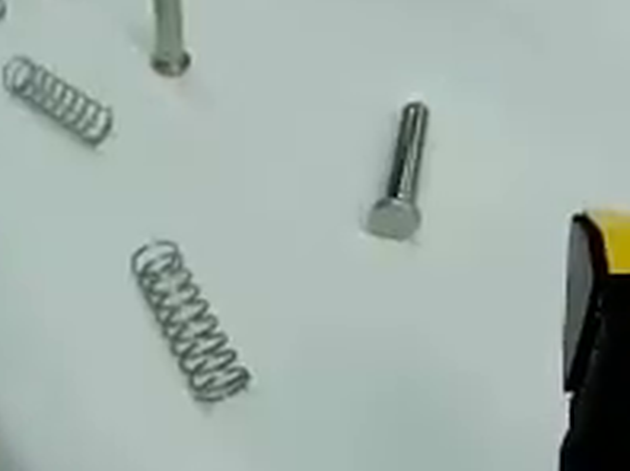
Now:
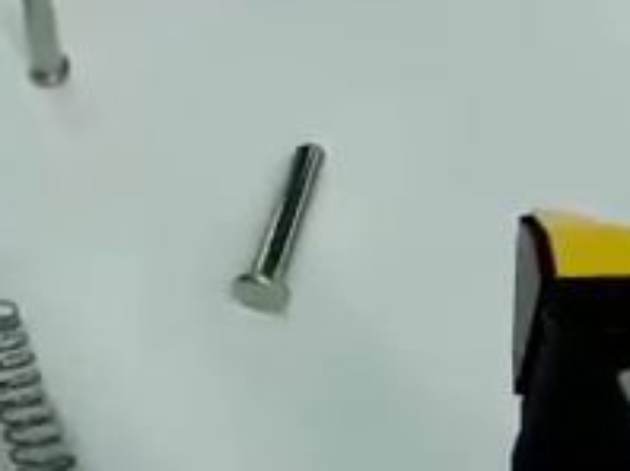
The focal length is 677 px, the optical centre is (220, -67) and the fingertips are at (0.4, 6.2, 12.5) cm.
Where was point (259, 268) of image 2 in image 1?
[392, 196]
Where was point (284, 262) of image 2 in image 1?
[411, 191]
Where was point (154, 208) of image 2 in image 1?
[285, 163]
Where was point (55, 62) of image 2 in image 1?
[177, 54]
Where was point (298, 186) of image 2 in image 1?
[408, 136]
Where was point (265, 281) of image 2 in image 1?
[400, 204]
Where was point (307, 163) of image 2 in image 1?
[414, 117]
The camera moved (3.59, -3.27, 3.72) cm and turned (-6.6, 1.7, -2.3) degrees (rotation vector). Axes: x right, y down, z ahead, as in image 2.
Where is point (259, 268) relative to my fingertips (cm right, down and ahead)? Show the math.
In image 1: (392, 196)
Lens distortion: noticeable, but triangulation still works here
Without the rotation = (392, 196) rotated by (6.6, -1.7, 2.3) degrees = (356, 114)
Parallax in y = 114 - 268 = -154 px
Pixels from centre = 114 - (-67) = 181 px
Depth = (focal length * move down - pixels from centre * move ahead) / parallax = (677 * (-3.27) - 181 * 3.72) / (-154) = (-2213.79 - 673.32) / (-154) = -2887.11 / (-154) = 18.7 cm
Right of the camera: about 1.2 cm
Down from the camera: about 10.2 cm
From the fingertips = (right, down, depth) - fingertips = (1.2, 10.2, 18.7) - (0.4, 6.2, 12.5) = (0.8, 4.0, 6.2) cm
Would closing now pinch that exact spot? no
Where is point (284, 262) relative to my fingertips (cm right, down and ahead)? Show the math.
In image 1: (411, 191)
Lens distortion: noticeable, but triangulation still works here
Without the rotation = (411, 191) rotated by (6.6, -1.7, 2.3) degrees = (374, 110)
Parallax in y = 110 - 262 = -152 px
Pixels from centre = 110 - (-67) = 177 px
Depth = (focal length * move down - pixels from centre * move ahead) / parallax = (677 * (-3.27) - 177 * 3.72) / (-152) = (-2213.79 - 658.44) / (-152) = -2872.23 / (-152) = 18.9 cm
Right of the camera: about 2.0 cm
Down from the camera: about 10.1 cm
From the fingertips = (right, down, depth) - fingertips = (2.0, 10.1, 18.9) - (0.4, 6.2, 12.5) = (1.6, 3.9, 6.4) cm
Would closing now pinch that exact spot? no
